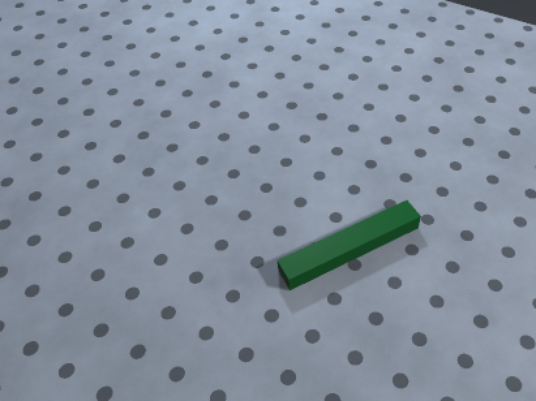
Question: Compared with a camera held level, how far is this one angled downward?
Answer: approx. 51°

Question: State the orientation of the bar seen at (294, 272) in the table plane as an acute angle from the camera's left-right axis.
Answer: approx. 26°

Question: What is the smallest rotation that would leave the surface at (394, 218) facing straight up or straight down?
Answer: approx. 0°

